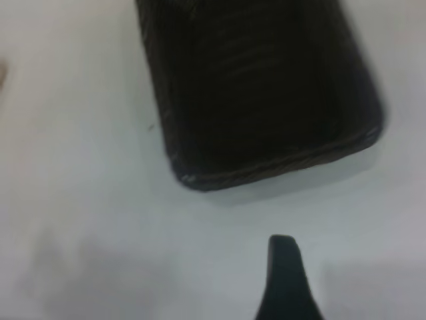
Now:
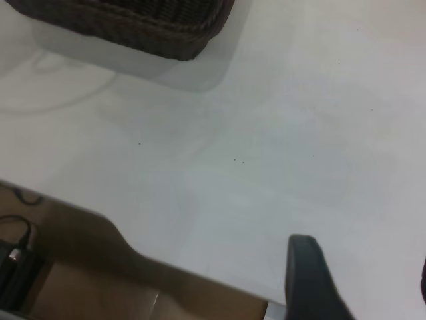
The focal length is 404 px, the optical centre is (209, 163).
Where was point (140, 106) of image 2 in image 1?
[189, 215]
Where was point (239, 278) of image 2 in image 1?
out of view
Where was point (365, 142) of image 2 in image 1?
out of view
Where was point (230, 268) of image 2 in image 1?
out of view
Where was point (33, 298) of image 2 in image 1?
out of view
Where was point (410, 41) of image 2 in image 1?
out of view
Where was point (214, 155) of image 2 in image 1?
hidden
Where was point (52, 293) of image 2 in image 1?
out of view
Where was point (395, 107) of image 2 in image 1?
out of view
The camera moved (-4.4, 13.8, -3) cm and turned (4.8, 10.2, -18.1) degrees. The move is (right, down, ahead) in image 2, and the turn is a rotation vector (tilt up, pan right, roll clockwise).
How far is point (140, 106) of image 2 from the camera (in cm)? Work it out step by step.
In image 1: (189, 215)
Lens distortion: small
Corrected for the turn = (189, 215) rotated by (-4.8, -10.2, 18.1) degrees = (94, 231)
Disparity in y = 231 - 106 = 125 px
Pixels from centre = 231 - 163 = 68 px
Depth = (focal length * move down - pixels from centre * move ahead) / disparity = (404 * 13.8 - 68 * (-3)) / 125 = (5575.2 - (-204)) / 125 = 5779.2 / 125 = 46.2 cm
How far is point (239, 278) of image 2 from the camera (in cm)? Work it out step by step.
In image 1: out of view, so can't triangulate
Depth by eye ~ 39.9 cm
